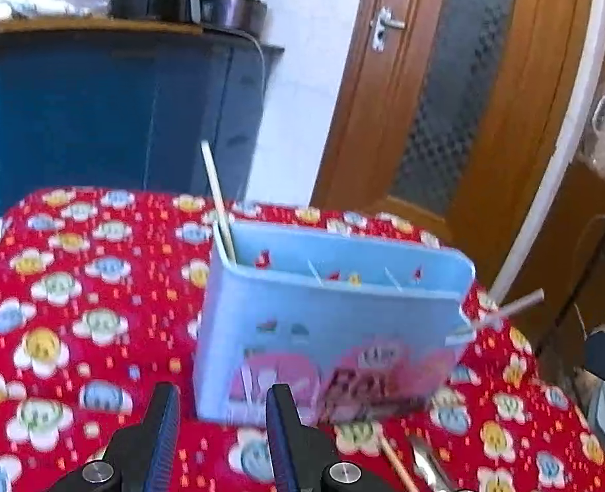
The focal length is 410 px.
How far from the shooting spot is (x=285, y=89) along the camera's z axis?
1.589 meters

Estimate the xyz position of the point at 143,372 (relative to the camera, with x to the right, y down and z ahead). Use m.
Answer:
(-0.111, 0.090, 0.264)

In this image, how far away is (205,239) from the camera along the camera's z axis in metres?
0.423

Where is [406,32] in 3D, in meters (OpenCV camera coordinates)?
(0.419, -0.798, 1.352)

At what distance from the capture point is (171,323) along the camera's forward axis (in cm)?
29.9

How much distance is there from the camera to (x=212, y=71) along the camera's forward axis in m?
1.125

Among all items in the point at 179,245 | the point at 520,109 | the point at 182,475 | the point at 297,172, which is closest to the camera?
the point at 182,475

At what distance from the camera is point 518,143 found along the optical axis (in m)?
1.397

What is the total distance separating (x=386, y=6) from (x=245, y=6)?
0.521 m

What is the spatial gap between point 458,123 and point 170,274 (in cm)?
140.5

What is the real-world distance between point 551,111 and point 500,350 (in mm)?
1339

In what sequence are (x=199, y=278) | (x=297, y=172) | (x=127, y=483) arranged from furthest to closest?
(x=297, y=172)
(x=199, y=278)
(x=127, y=483)

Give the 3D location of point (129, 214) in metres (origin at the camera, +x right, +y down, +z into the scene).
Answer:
(-0.193, -0.038, 0.430)

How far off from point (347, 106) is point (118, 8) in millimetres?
902

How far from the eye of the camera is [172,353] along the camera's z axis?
27.6cm

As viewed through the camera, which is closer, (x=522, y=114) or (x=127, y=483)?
(x=127, y=483)

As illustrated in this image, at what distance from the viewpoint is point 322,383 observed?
235 millimetres

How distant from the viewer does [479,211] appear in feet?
5.061

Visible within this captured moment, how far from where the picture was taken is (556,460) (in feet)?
0.891

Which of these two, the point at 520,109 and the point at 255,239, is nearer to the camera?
the point at 255,239

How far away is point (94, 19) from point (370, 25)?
3.607 ft

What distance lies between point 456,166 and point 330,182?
0.519 metres
